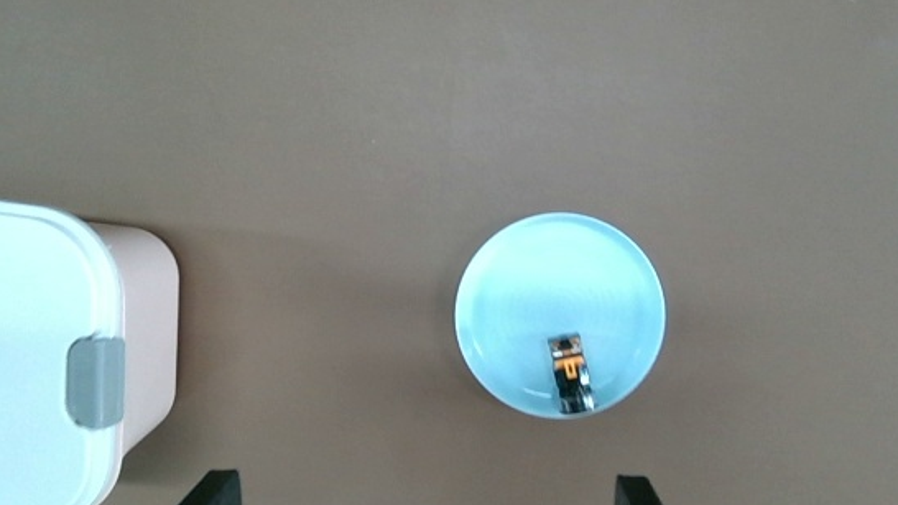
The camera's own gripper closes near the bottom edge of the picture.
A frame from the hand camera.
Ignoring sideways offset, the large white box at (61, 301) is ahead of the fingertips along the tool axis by 0.280 metres.
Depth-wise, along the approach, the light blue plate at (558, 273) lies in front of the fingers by 0.409 metres.
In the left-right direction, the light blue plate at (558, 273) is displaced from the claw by 0.088 metres right.
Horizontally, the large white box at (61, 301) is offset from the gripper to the left.
